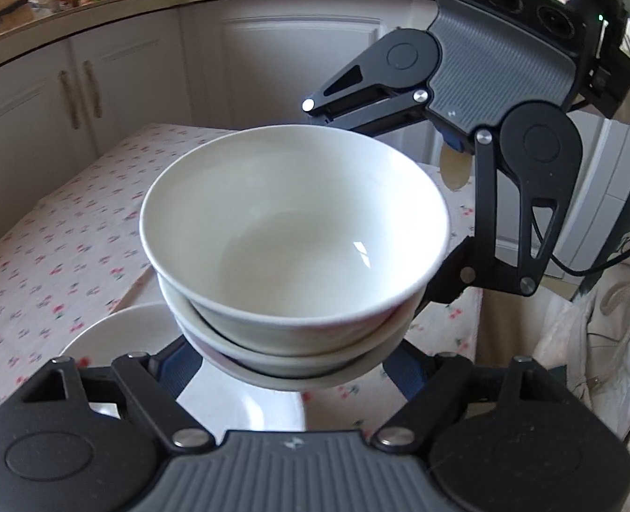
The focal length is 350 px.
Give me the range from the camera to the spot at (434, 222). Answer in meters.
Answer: Maybe 0.117 meters.
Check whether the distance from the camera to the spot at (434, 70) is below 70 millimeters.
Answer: no
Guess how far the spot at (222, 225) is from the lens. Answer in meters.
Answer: Looks like 0.152 meters.
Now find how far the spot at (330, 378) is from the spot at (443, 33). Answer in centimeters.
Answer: Roughly 17.5 centimeters.
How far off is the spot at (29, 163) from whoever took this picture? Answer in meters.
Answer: Around 0.529 meters.
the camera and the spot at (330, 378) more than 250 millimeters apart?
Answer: no
